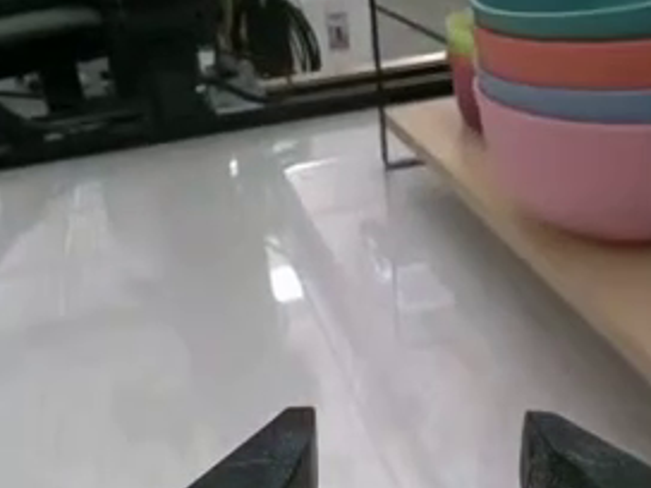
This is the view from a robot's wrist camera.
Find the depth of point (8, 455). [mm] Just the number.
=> 364
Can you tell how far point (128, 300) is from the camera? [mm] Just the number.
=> 490
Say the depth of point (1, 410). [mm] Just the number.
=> 398
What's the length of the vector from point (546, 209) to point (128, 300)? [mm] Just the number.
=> 263
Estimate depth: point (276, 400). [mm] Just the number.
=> 381
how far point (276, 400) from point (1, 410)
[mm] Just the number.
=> 145
